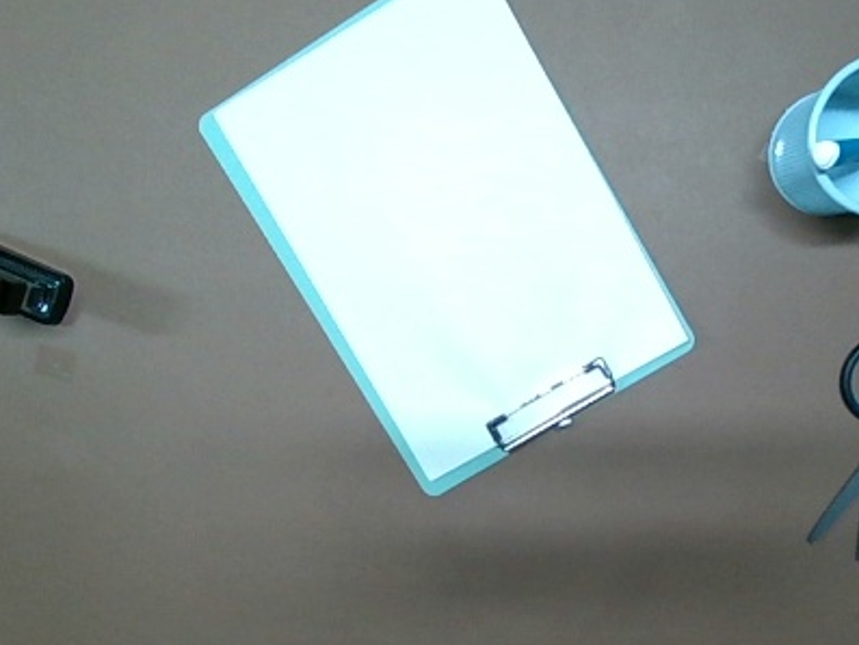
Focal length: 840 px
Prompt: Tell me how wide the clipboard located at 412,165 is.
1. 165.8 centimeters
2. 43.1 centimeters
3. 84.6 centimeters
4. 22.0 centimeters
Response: 4. 22.0 centimeters

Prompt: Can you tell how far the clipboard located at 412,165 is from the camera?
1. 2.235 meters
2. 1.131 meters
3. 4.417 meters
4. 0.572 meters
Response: 4. 0.572 meters

